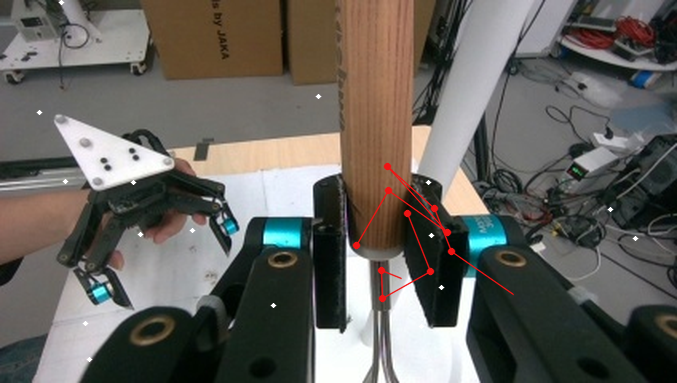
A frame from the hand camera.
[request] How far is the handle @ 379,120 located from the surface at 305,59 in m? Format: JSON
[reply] {"estimate_m": 1.84}
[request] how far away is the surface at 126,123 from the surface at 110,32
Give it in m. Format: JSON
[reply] {"estimate_m": 0.75}
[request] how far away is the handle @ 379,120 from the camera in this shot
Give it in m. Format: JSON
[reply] {"estimate_m": 0.09}
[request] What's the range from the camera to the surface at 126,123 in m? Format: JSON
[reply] {"estimate_m": 1.61}
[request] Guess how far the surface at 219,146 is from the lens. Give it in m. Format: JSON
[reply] {"estimate_m": 0.61}
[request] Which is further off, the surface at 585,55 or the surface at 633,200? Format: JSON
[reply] {"estimate": "surface at 585,55"}
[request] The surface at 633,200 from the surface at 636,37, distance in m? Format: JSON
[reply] {"estimate_m": 1.29}
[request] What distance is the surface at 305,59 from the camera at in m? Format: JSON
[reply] {"estimate_m": 1.80}
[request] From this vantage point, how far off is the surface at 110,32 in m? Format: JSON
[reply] {"estimate_m": 1.96}
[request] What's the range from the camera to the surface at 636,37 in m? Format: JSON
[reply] {"estimate_m": 1.97}
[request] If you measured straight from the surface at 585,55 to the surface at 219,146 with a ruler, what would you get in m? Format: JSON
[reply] {"estimate_m": 2.63}
